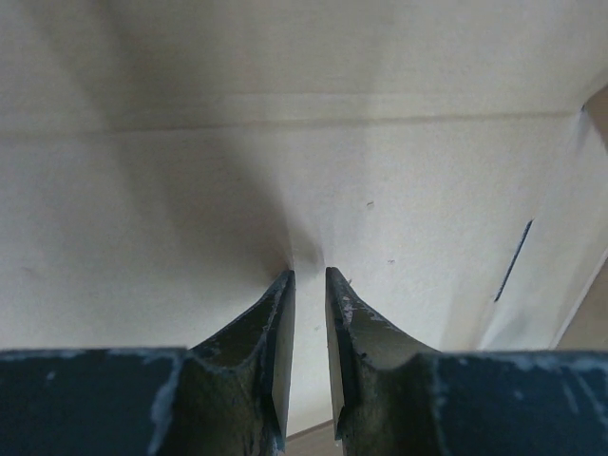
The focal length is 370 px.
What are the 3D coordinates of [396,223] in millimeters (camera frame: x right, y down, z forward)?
(36, -1, 154)

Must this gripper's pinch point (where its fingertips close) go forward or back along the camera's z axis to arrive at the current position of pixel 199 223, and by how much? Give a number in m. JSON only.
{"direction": "back", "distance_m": 0.028}

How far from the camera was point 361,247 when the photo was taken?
0.15 meters

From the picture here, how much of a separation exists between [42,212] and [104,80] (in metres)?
0.04

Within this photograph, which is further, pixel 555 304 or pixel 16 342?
pixel 555 304

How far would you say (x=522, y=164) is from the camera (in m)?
0.17

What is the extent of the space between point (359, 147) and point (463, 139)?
46 mm

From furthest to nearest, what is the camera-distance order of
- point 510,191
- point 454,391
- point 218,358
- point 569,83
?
point 510,191 → point 569,83 → point 218,358 → point 454,391

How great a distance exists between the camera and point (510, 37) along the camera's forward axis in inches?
4.95

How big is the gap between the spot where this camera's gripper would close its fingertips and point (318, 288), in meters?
0.01

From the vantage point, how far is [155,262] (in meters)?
0.12

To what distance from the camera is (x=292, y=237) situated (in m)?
0.14

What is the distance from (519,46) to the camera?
12.9cm

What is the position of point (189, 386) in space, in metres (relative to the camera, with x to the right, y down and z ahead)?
(-0.012, 0.015, 0.036)

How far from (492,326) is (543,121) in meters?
0.14

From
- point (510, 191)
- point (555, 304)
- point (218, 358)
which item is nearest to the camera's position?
point (218, 358)

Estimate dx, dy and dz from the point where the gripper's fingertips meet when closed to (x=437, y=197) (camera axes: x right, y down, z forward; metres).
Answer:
(0.056, -0.032, 0.006)

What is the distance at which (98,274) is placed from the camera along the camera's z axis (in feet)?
0.39

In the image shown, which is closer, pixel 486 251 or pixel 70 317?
pixel 70 317

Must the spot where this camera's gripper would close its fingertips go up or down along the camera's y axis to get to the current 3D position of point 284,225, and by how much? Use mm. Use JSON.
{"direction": "up", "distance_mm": 20}

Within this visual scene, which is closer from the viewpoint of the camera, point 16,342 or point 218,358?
point 218,358

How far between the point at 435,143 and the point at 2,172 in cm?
13.5

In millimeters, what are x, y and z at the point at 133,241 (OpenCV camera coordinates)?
(-56, 5, 117)

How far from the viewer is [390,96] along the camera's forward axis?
121mm

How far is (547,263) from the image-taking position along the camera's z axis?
221 millimetres

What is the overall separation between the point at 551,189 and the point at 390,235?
0.305ft

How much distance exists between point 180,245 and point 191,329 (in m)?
0.04
